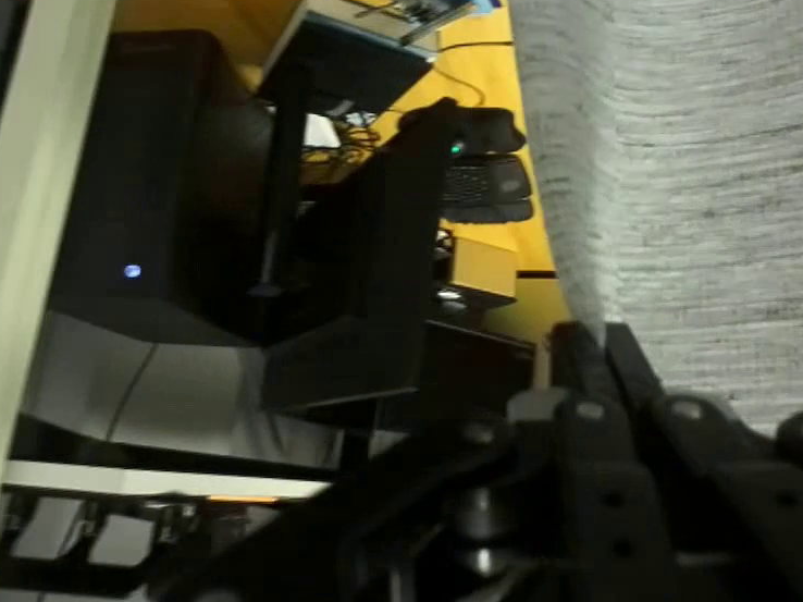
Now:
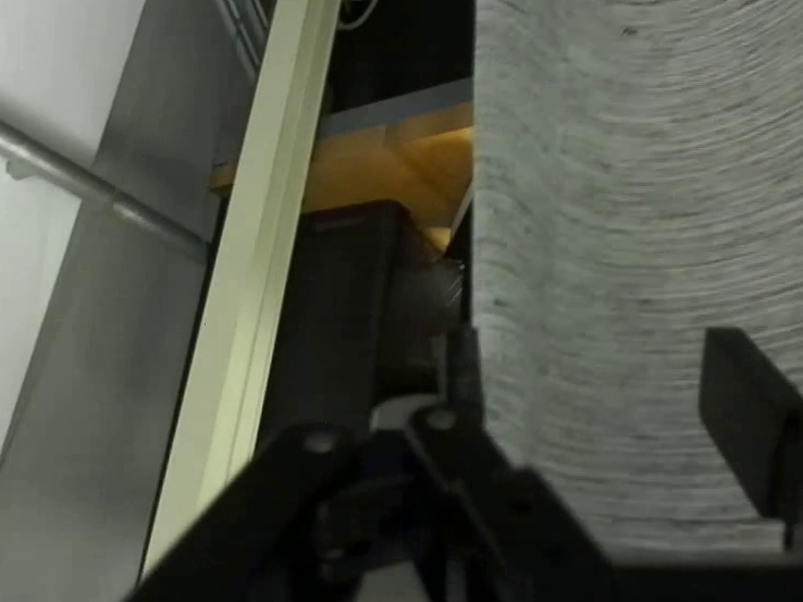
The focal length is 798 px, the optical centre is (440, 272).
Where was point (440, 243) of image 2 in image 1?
[250, 82]
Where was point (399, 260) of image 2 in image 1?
[209, 95]
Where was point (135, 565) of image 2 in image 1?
out of view
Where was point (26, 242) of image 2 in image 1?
out of view
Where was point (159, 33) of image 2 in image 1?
out of view
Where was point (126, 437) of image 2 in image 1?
out of view
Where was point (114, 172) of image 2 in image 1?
out of view
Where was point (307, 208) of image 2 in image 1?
[115, 29]
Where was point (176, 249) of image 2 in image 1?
out of view
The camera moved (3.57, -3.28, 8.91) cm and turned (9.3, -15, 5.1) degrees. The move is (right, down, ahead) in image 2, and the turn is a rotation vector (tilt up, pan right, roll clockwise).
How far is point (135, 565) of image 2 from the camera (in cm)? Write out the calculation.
In image 1: out of view, so can't triangulate
Depth ~ 132.5 cm
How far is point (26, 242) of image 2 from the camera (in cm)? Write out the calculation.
In image 1: out of view, so can't triangulate
Depth ~ 121.8 cm
